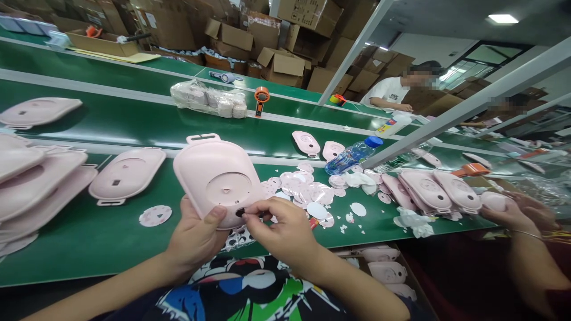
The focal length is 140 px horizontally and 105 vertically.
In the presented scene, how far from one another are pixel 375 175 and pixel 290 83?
1680 millimetres

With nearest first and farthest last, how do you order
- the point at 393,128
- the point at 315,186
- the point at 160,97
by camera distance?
1. the point at 315,186
2. the point at 160,97
3. the point at 393,128

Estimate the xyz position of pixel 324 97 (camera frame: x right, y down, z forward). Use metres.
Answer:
(0.260, -0.562, 0.929)

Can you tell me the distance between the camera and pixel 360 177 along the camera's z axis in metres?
0.474

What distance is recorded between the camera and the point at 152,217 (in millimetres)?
289

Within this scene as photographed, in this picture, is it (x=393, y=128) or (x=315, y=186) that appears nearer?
(x=315, y=186)

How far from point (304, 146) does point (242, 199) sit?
395 mm

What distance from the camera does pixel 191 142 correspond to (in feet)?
0.594

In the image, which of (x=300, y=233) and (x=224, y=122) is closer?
(x=300, y=233)

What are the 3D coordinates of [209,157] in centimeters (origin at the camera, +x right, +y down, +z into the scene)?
(-9.7, -0.5, 17.8)

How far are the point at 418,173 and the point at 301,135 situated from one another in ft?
1.519

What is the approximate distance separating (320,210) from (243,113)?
0.558m

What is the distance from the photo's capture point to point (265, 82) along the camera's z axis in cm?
99.8

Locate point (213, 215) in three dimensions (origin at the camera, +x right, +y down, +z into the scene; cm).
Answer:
(-8.8, 8.9, 17.2)

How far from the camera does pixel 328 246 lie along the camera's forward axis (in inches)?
13.09

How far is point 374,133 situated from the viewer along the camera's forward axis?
86.5cm

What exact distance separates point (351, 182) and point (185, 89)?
0.731 meters

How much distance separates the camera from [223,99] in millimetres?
545

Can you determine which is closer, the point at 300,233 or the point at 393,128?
the point at 300,233

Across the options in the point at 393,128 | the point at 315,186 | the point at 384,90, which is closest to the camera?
the point at 315,186

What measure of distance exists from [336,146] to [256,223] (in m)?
0.522

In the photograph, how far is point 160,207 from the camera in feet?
0.992

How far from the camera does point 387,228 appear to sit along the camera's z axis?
411 millimetres
